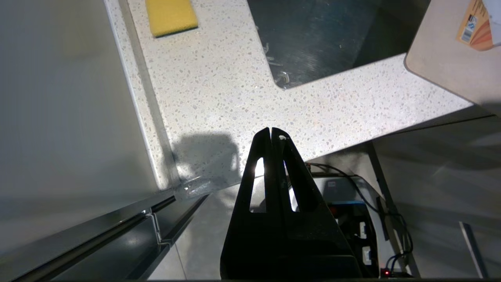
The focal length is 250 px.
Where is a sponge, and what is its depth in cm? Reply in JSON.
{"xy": [171, 13], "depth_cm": 31.9}
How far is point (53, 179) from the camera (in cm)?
12.4
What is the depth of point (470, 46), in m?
0.351
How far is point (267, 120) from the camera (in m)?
0.329
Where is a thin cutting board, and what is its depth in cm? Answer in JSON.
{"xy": [462, 69], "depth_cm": 34.8}
